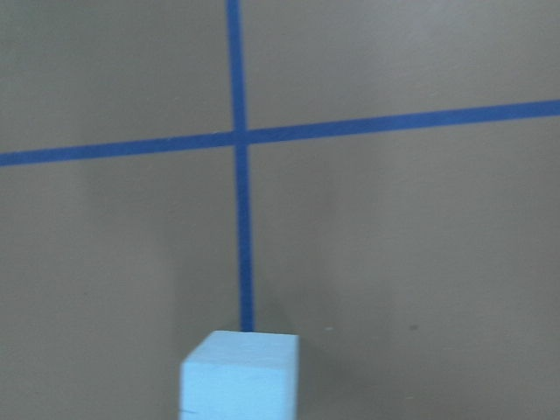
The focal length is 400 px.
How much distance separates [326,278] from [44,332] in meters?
0.22

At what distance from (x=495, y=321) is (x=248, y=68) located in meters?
0.24

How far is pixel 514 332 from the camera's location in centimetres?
26.4

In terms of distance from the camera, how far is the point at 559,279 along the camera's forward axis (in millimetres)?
261

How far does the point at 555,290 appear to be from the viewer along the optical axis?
261 mm

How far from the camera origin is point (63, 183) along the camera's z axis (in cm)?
30.5

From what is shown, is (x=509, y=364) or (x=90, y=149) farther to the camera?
(x=90, y=149)

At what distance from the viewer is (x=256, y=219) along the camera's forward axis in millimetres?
286

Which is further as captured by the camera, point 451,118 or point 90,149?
point 90,149

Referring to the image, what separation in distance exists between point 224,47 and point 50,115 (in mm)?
143

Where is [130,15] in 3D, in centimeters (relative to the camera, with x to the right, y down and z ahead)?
(-11.1, -14.3, 29.8)

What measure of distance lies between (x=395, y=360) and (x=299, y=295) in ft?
0.26

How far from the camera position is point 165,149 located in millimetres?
295

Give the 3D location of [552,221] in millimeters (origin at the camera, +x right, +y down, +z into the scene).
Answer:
(177, 9, 262)

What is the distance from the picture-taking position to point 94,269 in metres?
0.30

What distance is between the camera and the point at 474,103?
0.27m

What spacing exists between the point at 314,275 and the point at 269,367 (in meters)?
0.09

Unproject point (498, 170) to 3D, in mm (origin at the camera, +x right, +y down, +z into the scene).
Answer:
(144, -25, 266)

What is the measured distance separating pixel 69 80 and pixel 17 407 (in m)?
0.25

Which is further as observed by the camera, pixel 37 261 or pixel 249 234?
pixel 37 261

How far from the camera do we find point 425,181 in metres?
0.27
